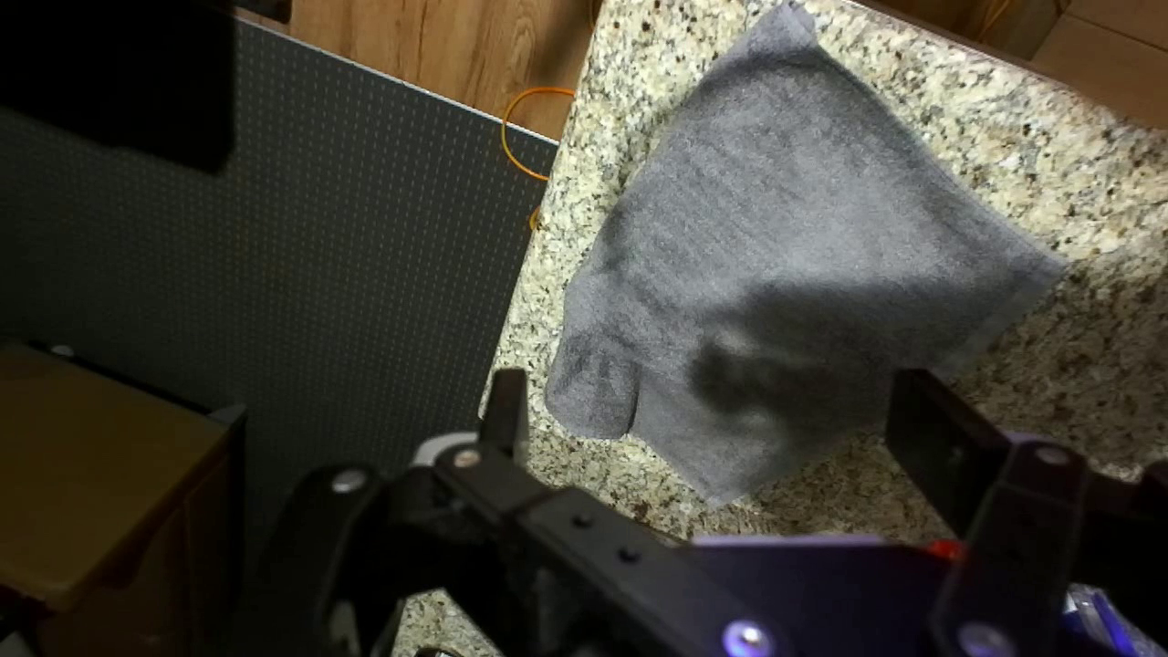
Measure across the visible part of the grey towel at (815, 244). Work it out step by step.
Physical span ≈ 37.7 cm
Edge pixels: (633, 432), (917, 140)
Span in pixels = √((917 − 633)² + (432 − 140)²) = 407 px
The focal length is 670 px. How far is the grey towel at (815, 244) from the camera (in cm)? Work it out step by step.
Depth = focal length × physical span ÷ span in pixels = 670 × 37.7 ÷ 407 = 62.1 cm
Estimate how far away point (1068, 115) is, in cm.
47.0
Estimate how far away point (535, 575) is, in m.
0.093
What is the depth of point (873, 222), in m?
0.535
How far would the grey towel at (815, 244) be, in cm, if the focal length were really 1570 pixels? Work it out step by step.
Depth = focal length × physical span ÷ span in pixels = 1570 × 37.7 ÷ 407 = 145.4 cm
